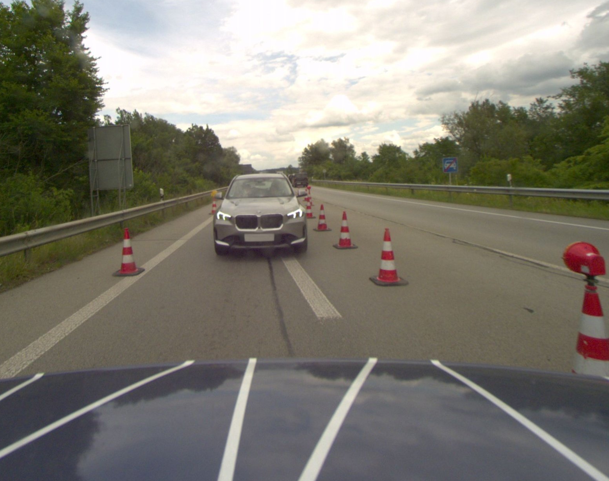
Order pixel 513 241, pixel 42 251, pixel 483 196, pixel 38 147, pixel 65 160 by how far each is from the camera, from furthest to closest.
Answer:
pixel 483 196 → pixel 65 160 → pixel 38 147 → pixel 513 241 → pixel 42 251

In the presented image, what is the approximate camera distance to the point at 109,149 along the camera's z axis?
1211 centimetres

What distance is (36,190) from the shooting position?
9755 mm

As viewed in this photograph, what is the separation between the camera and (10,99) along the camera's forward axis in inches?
377

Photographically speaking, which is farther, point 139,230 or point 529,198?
point 529,198

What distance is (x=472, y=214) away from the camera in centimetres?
1373

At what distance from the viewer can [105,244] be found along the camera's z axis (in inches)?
334

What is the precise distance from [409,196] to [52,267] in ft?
63.3

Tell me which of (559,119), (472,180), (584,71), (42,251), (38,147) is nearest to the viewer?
(42,251)

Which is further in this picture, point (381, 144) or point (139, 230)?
point (381, 144)

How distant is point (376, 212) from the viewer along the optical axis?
15459 millimetres

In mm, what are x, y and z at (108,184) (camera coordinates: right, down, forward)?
(-7482, -2053, 12356)

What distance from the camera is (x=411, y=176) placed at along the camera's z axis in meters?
32.0

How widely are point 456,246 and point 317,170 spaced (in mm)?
71778

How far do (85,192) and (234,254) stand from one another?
39.7 feet

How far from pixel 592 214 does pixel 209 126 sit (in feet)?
140

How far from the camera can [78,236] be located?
23.7ft

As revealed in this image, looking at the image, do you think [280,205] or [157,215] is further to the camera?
[157,215]

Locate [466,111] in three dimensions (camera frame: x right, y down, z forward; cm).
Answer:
(1912, -1581, 4436)

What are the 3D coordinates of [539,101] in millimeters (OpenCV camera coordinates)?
(39281, -24181, 64204)

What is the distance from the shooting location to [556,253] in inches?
304

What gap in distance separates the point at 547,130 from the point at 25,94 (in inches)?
2655

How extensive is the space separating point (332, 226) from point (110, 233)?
21.7ft
